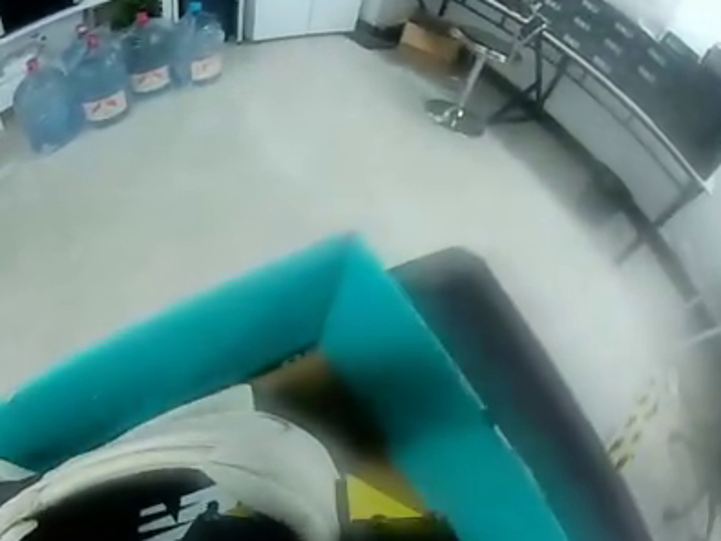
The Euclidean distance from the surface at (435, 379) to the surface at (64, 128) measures 7 ft.
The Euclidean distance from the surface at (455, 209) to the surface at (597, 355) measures 3 ft.
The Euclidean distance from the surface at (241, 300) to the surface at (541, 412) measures 1 ft.
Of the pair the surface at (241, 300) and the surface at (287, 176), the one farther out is the surface at (287, 176).
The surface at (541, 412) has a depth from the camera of 1 ft.
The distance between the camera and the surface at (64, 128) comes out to 5 ft.
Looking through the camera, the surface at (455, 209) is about 6 ft away.
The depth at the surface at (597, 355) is 5 ft.
